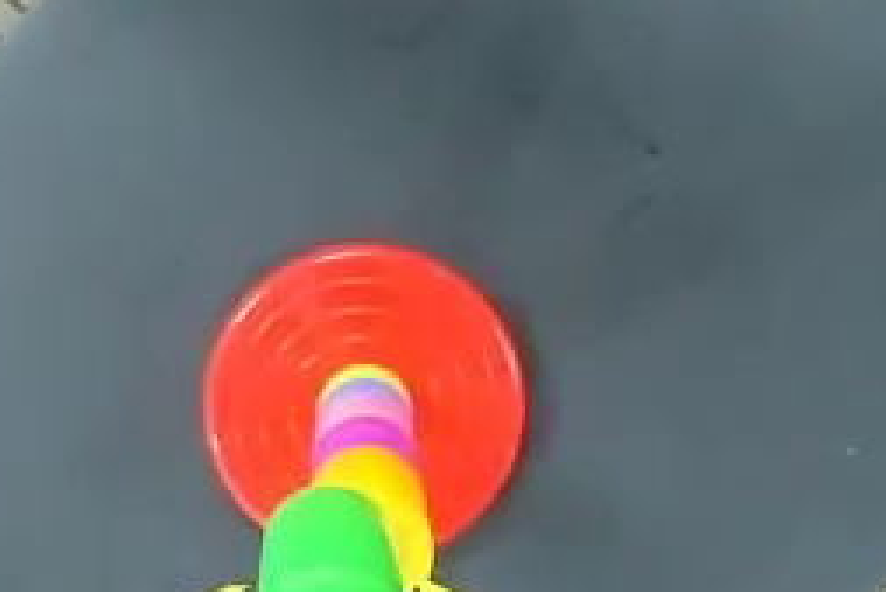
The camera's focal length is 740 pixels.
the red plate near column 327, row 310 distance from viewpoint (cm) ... 37.9
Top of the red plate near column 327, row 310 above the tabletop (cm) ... 2.3
